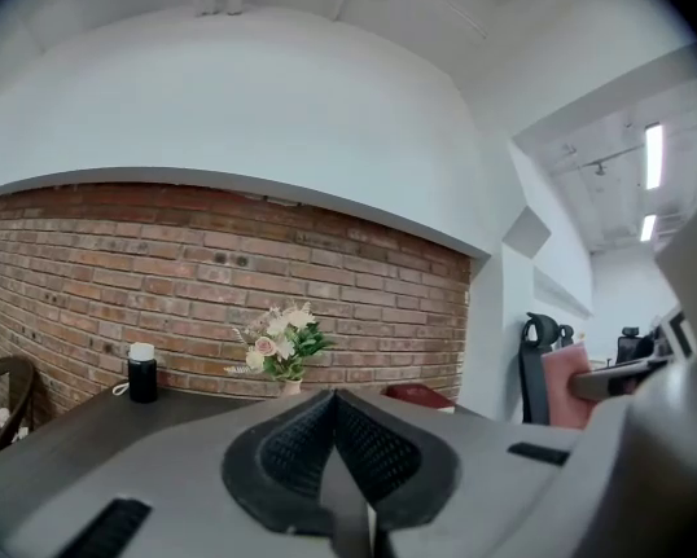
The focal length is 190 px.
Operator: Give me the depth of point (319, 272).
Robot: 66.8 cm.
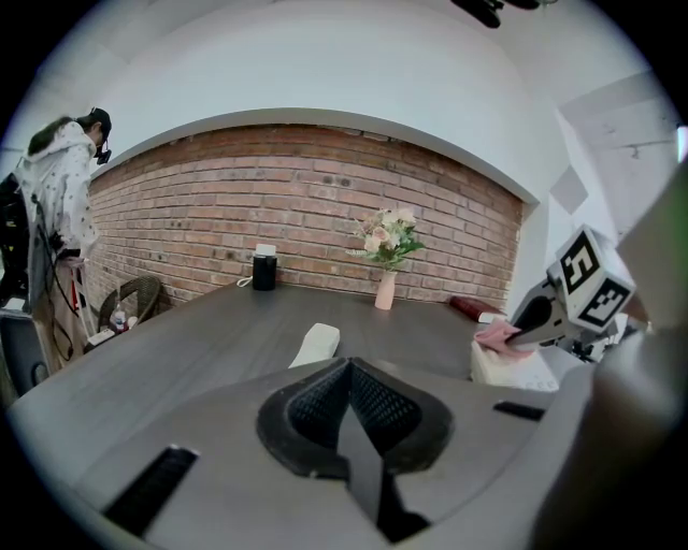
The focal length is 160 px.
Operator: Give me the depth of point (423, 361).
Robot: 27.2 cm.
